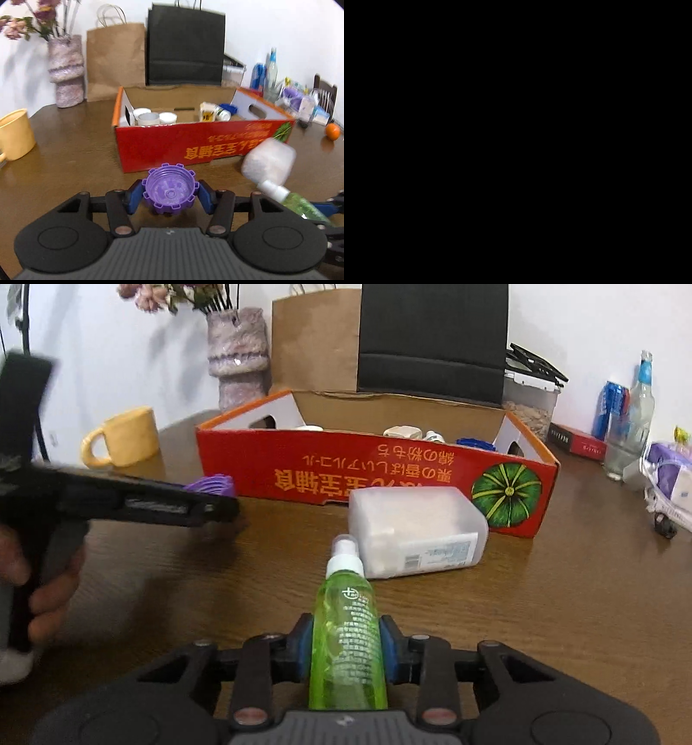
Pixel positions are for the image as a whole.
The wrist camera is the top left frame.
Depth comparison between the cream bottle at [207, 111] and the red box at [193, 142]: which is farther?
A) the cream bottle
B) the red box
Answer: A) the cream bottle
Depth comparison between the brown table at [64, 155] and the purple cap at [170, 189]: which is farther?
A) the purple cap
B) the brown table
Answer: B) the brown table
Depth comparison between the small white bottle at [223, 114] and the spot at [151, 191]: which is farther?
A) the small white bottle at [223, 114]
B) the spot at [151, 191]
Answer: A) the small white bottle at [223, 114]
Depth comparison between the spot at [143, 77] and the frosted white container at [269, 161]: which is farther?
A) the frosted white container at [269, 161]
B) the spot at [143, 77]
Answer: B) the spot at [143, 77]
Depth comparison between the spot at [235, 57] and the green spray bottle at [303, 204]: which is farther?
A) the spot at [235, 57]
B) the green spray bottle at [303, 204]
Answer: A) the spot at [235, 57]
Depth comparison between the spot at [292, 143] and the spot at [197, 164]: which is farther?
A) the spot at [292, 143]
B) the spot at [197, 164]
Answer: A) the spot at [292, 143]
